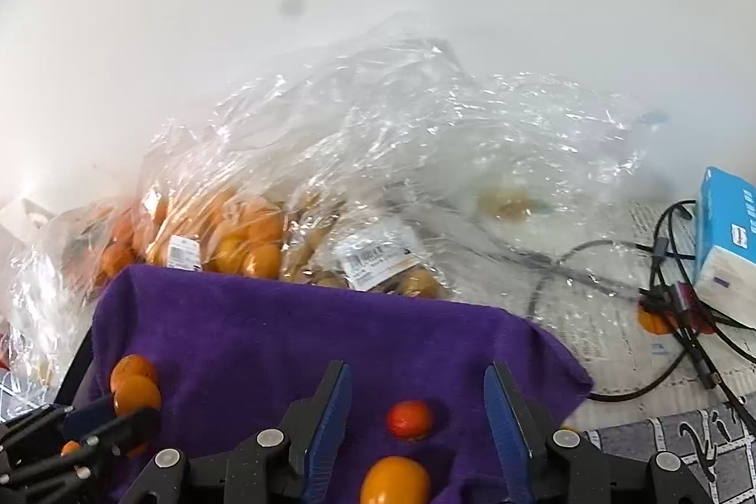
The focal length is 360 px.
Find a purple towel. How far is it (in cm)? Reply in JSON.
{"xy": [236, 349], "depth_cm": 22.2}
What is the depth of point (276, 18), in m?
0.217
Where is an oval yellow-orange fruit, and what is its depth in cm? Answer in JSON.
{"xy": [396, 484], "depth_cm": 13.9}
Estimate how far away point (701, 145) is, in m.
0.259
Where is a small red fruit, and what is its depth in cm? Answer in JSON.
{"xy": [409, 420], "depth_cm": 16.8}
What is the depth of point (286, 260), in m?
0.244
